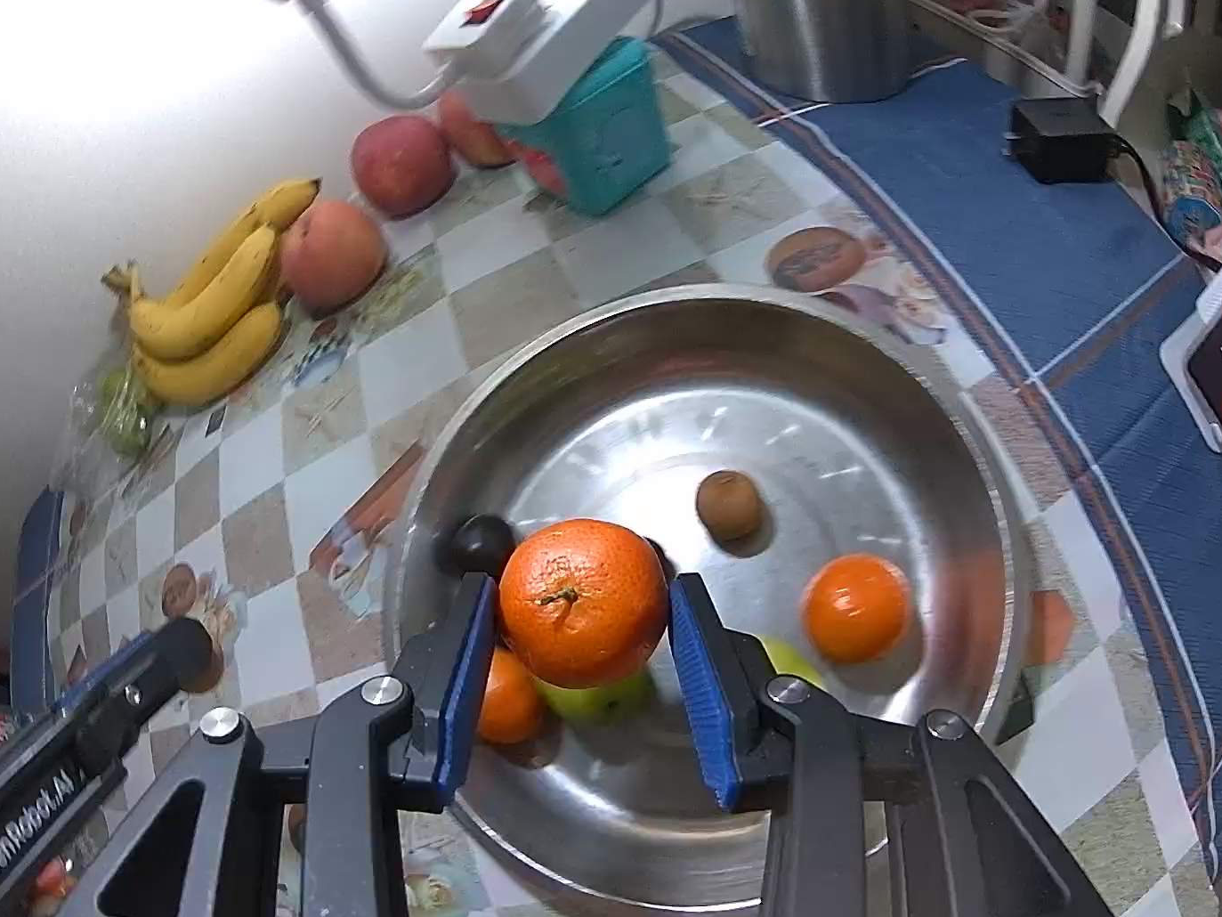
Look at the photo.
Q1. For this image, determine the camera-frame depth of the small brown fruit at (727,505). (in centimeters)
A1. 18.4cm

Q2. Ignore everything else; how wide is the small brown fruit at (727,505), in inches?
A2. 0.9in

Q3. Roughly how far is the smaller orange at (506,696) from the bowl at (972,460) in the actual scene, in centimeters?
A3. 17.8cm

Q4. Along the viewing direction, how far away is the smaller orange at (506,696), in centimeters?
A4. 17.3cm

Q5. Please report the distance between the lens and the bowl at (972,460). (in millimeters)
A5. 149mm

